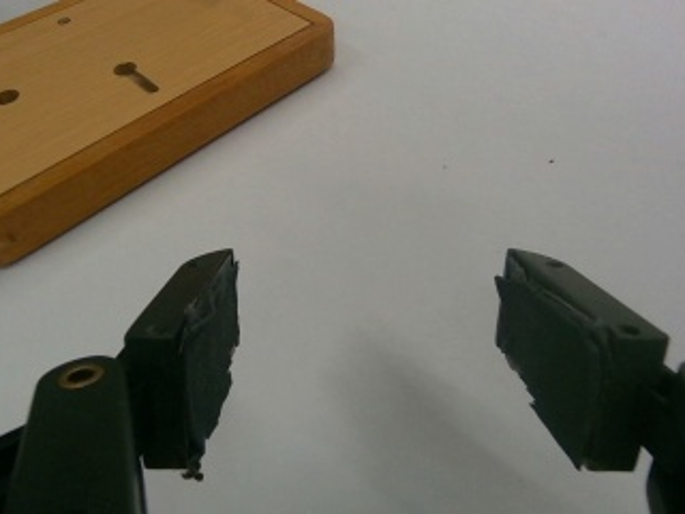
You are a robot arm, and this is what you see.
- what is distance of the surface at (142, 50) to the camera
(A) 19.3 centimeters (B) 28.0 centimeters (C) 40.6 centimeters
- (A) 19.3 centimeters
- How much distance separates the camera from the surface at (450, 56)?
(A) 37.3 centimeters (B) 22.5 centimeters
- (B) 22.5 centimeters
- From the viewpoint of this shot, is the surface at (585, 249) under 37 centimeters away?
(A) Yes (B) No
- (A) Yes
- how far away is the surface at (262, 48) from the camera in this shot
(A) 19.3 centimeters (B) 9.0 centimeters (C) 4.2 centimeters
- (A) 19.3 centimeters
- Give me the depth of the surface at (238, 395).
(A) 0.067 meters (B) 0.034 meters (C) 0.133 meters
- (C) 0.133 meters
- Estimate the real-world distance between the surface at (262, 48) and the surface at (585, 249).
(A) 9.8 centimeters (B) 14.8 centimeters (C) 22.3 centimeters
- (B) 14.8 centimeters
